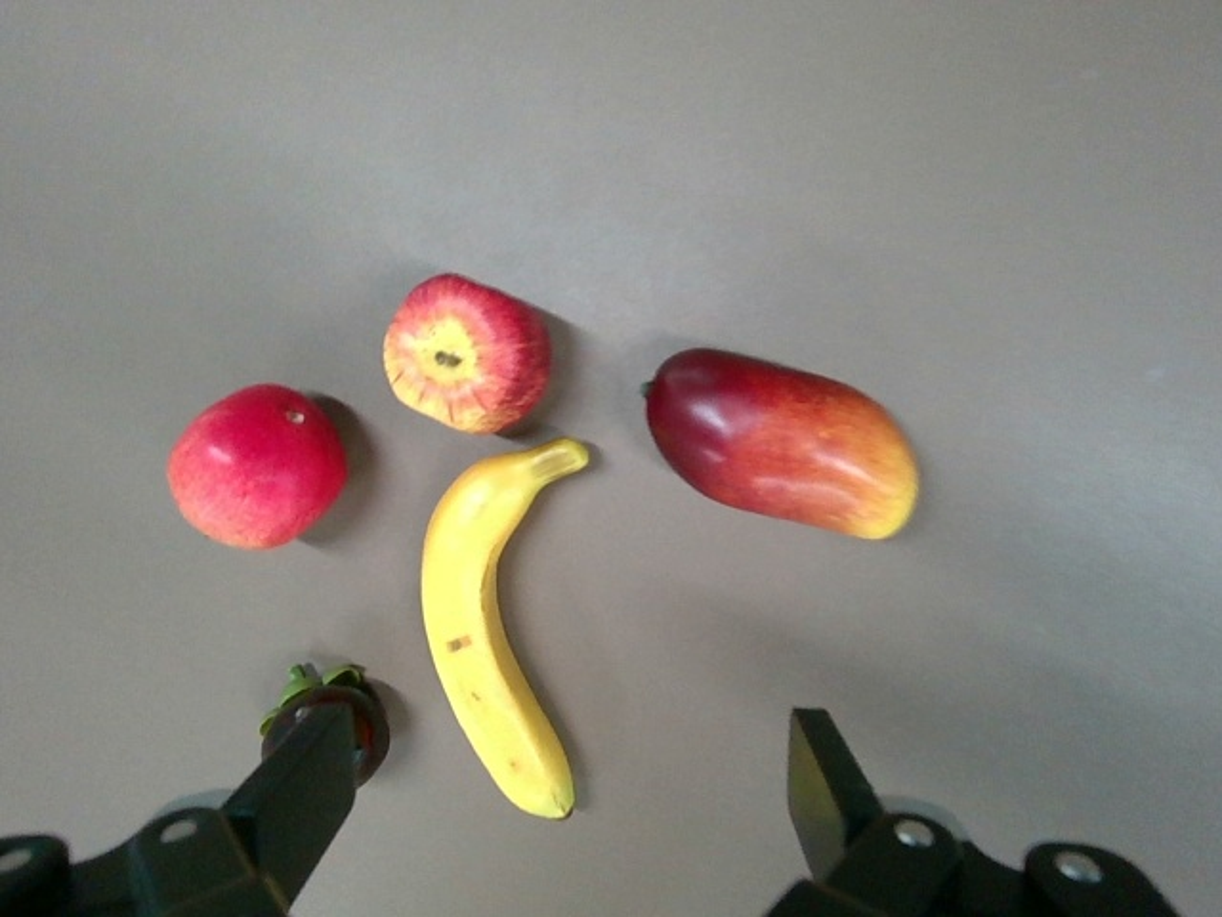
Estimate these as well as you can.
Relative to the mango at 781,440, the banana at 487,652 is, in the camera's directions, 13 cm left, 10 cm down and 6 cm forward.
If the mango at 781,440 were picked up and set down at the plain red round fruit at 258,469, it would have traveled across the image to the left.
In this photo, the way the plain red round fruit at 258,469 must go, left or right, to reach the apple at 468,352 is right.
Considering only the image's vertical axis, the way the banana at 487,652 lies from the plain red round fruit at 258,469 is down.
